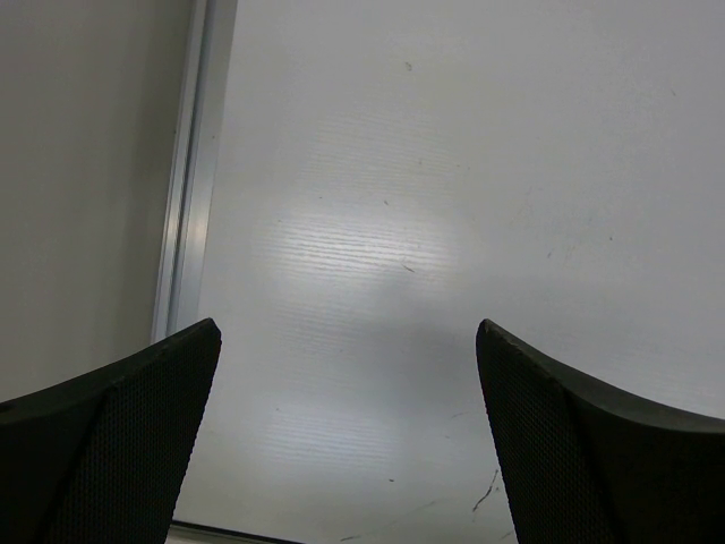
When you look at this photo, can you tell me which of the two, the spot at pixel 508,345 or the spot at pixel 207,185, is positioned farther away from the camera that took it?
spot at pixel 207,185
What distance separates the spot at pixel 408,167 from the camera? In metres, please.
0.371
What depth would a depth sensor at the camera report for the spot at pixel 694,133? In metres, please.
0.353
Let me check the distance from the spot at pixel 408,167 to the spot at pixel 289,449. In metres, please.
0.258
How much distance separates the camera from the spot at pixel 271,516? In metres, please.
0.378
